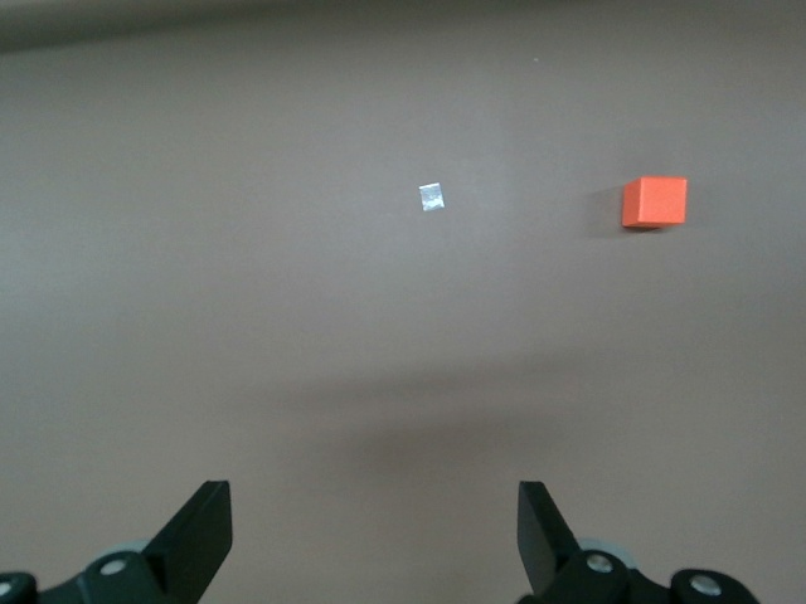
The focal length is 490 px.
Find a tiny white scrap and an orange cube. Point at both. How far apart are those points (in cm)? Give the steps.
Tiny white scrap: at (430, 191), depth: about 57.6 cm
Orange cube: at (652, 198), depth: about 51.7 cm
Gap across the image: about 23.6 cm
Depth gap = 57.6 - 51.7 = 5.9 cm
Straight-line distance = sqrt(gap across the image^2 + depth gap^2) = sqrt(23.6^2 + 5.9^2) = 24.3 cm
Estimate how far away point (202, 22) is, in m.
0.568
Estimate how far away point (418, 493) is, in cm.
60.5
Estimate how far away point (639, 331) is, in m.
0.579
